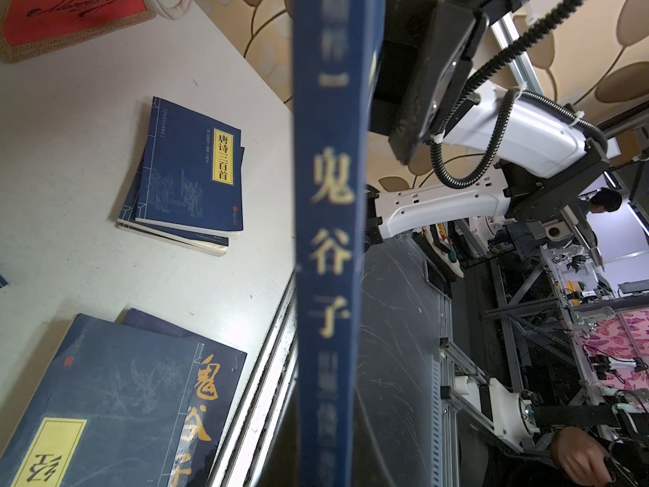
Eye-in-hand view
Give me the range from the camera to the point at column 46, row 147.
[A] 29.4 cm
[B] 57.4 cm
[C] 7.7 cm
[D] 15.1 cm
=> A
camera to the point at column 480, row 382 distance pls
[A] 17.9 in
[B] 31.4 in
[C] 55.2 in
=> B
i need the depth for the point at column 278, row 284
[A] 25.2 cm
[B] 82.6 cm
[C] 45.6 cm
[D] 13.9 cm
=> C
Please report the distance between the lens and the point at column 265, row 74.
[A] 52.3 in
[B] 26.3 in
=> B
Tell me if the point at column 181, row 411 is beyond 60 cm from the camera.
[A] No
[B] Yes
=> A
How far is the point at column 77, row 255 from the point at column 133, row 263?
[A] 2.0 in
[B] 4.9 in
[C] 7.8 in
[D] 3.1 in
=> A
